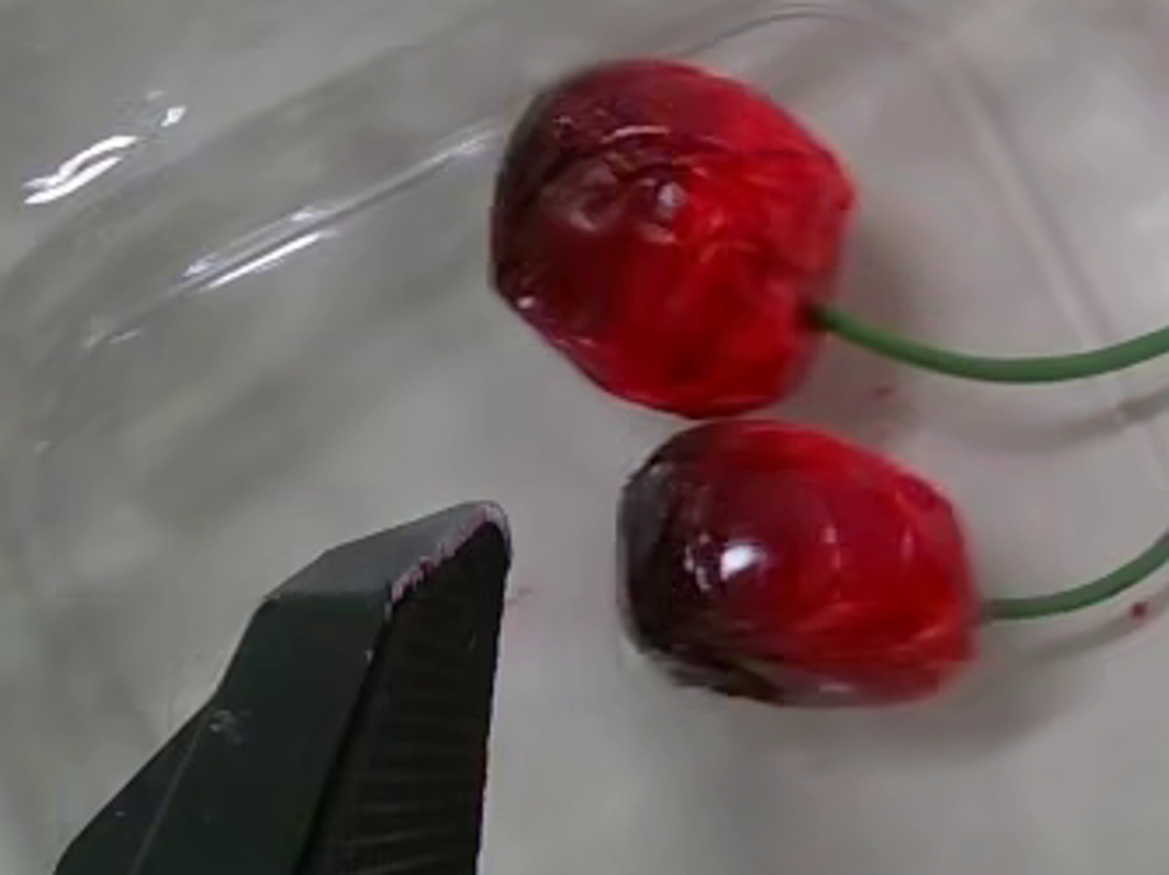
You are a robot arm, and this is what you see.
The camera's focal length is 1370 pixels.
Please state where the red cherry is relative to the camera as three numbers (x, y, z) in centimeters, using axes x right, y down, z forward.
(-0.6, -1.9, 11.9)

